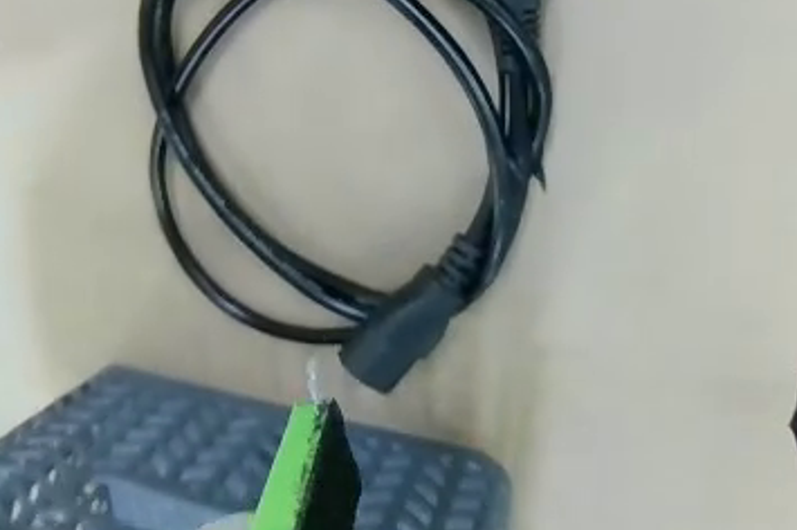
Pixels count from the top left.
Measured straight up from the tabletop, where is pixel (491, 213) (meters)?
Relative to the tabletop, the height of pixel (491, 213) is 0.019 m.
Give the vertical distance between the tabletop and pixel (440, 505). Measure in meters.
Relative to the tabletop, the height of pixel (440, 505) is 0.040 m.
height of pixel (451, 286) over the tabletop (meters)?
Relative to the tabletop, the height of pixel (451, 286) is 0.029 m.
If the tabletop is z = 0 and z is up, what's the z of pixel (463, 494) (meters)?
Measured up from the tabletop, pixel (463, 494) is at 0.029 m.
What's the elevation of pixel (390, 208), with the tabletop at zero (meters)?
Measured up from the tabletop, pixel (390, 208) is at 0.000 m.
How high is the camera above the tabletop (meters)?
The camera is 0.263 m above the tabletop.
